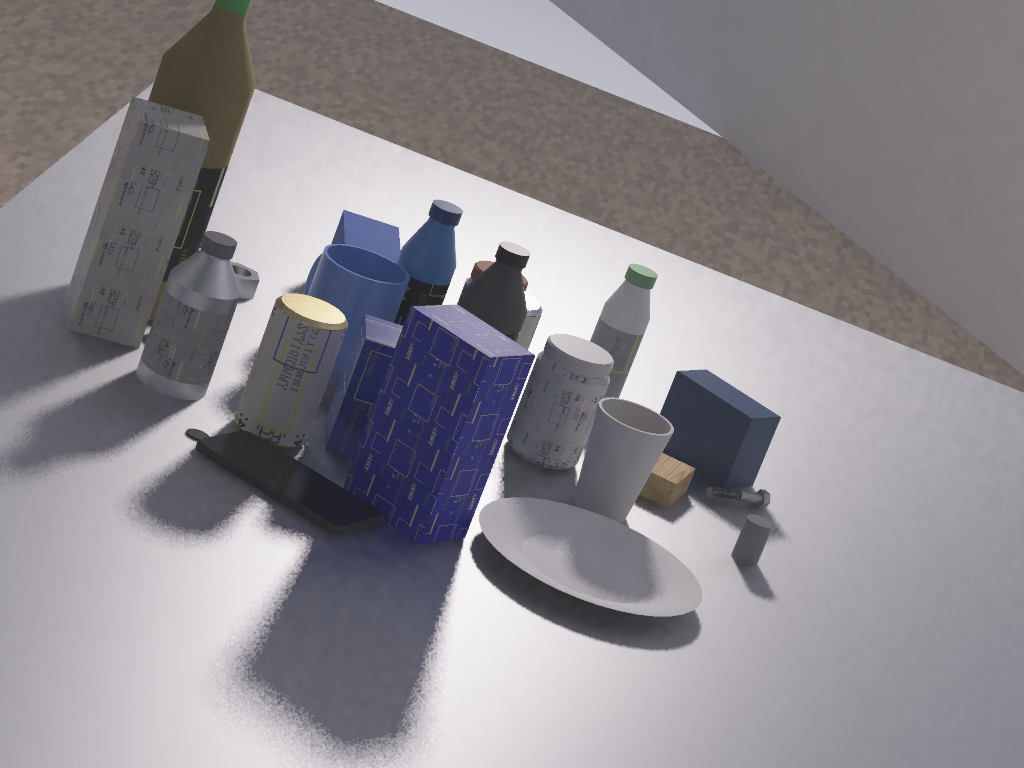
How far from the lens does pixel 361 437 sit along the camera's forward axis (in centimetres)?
294.8

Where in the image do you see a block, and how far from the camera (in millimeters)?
(667, 480), 3115 millimeters

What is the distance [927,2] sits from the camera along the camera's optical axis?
7024 mm

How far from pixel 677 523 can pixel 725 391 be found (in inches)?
7.91

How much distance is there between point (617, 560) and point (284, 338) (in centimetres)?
35.2

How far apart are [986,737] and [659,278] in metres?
1.025

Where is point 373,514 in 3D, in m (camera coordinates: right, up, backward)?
(-0.117, -0.110, -2.834)

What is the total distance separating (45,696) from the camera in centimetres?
234.4

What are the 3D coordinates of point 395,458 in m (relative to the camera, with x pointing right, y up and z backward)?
(-0.098, -0.063, -2.840)

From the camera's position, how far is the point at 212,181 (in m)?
3.060

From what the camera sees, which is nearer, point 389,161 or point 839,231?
point 389,161

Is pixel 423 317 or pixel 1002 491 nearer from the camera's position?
pixel 423 317

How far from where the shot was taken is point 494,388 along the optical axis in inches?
110.19

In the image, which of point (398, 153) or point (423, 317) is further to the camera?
point (398, 153)

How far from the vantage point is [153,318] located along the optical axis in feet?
10.155

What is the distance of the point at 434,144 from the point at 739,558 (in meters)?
3.697

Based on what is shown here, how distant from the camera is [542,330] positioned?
346.9cm

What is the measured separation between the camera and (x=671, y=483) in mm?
3115
